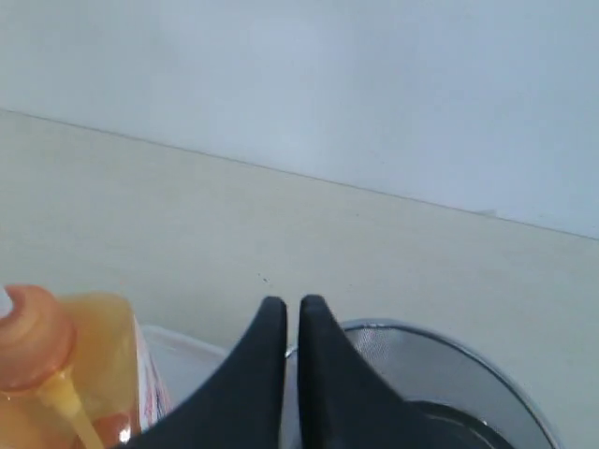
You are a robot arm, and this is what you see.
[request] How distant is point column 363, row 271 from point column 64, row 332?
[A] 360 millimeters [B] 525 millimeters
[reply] A
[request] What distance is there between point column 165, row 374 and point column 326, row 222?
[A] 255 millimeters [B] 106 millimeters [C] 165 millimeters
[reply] A
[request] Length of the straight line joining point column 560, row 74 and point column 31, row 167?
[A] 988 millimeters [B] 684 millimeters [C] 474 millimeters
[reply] B
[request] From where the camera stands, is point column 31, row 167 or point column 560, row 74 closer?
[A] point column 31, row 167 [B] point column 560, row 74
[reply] B
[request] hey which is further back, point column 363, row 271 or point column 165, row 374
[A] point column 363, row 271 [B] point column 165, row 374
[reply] A
